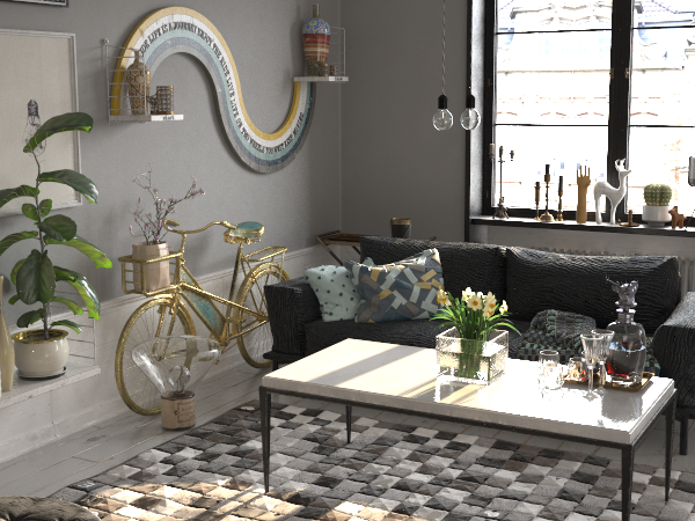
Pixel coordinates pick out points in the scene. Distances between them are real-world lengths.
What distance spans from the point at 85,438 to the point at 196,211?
1.45m

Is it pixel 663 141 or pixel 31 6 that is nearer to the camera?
pixel 31 6

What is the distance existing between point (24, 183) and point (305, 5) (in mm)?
2669

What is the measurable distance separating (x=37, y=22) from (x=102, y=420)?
6.40ft

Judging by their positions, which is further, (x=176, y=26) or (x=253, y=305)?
(x=253, y=305)

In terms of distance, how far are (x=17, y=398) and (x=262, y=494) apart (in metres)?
1.09

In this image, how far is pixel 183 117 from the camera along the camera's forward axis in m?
5.53

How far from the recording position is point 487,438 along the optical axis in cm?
477

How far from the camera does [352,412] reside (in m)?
5.23

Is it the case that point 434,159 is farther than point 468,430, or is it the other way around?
point 434,159

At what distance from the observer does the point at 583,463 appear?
445 centimetres

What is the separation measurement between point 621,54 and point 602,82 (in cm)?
3178

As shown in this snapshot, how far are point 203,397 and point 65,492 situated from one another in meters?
1.42

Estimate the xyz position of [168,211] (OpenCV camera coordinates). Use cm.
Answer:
(-96, -26, 548)

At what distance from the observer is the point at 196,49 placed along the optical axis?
18.1 feet

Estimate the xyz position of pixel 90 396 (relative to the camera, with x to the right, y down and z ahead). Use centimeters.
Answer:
(-127, 67, 505)

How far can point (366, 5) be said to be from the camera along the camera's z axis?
683cm

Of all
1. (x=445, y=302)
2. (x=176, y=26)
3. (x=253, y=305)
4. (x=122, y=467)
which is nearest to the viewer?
(x=445, y=302)

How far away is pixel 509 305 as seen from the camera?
18.0 ft

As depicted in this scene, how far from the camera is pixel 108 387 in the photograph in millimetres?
5154

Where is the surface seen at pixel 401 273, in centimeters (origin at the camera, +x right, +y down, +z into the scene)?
(29, 7, 548)

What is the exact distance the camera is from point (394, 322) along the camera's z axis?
5411 mm

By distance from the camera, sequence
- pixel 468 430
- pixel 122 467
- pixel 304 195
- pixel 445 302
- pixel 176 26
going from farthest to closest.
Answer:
pixel 304 195, pixel 176 26, pixel 468 430, pixel 122 467, pixel 445 302
